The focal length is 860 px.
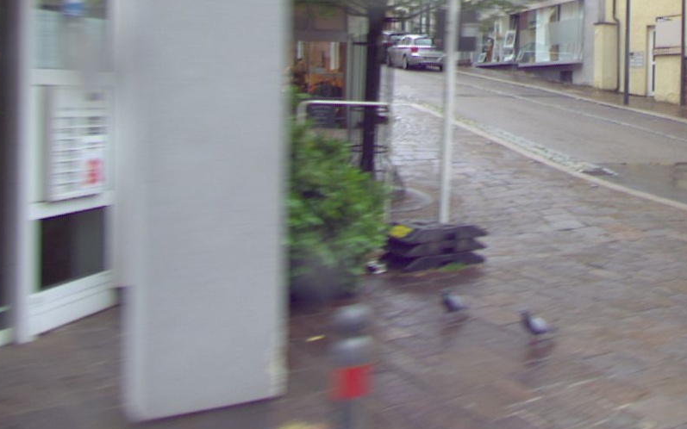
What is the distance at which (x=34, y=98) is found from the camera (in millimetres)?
4823

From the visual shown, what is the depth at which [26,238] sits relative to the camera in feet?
16.1

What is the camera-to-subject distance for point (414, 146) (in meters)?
13.0

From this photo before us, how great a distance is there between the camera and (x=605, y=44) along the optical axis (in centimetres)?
2597

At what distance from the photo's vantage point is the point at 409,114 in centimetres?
1736

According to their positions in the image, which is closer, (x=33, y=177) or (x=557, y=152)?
(x=33, y=177)

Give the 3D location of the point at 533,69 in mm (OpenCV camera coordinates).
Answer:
(7212, -5288, 31685)

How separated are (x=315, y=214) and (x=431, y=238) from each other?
133 centimetres

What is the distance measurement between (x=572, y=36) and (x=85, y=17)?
16311 millimetres

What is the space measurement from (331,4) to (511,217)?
2.82 meters

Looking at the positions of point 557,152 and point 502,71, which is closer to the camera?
point 557,152

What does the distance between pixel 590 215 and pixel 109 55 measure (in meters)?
13.0

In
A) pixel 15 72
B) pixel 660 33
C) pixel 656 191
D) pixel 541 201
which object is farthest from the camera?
pixel 660 33

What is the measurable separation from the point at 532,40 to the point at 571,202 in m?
25.8

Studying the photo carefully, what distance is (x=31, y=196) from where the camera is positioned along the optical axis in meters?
4.92

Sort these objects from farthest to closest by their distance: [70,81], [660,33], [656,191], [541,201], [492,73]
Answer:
[492,73] → [660,33] → [70,81] → [656,191] → [541,201]

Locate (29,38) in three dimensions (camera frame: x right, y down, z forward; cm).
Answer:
(-159, -90, 477)

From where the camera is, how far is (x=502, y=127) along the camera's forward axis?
16426mm

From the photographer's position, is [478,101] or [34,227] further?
[478,101]

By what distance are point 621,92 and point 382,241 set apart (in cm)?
1963

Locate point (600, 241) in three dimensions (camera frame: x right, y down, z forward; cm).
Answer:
(238, 26, 771)

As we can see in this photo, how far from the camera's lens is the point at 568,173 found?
11.2m

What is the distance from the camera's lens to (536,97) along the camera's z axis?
22487mm
